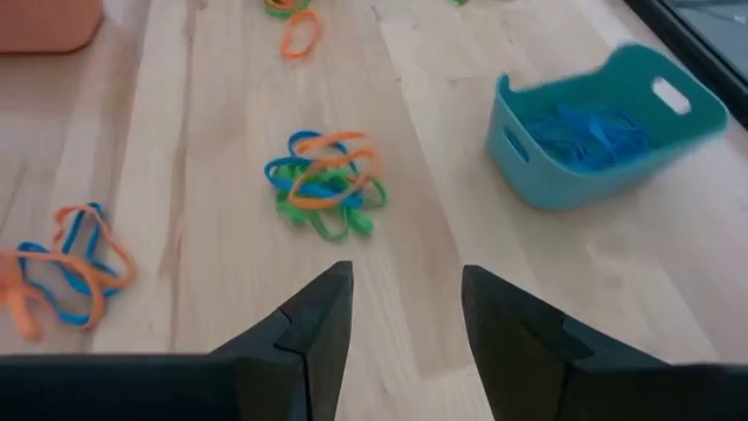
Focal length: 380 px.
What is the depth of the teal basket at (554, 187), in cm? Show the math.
Real span ≈ 16.2 cm
Edge pixels: (491, 152), (716, 97)
Apparent span = sqrt((716 - 491)^2 + (152 - 97)^2) = 232 px
Distance = focal length * real span / apparent span = 380 * 16.2 / 232 = 26.5 cm
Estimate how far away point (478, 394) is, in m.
0.218
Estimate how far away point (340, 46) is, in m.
0.378
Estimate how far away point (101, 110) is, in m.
0.319
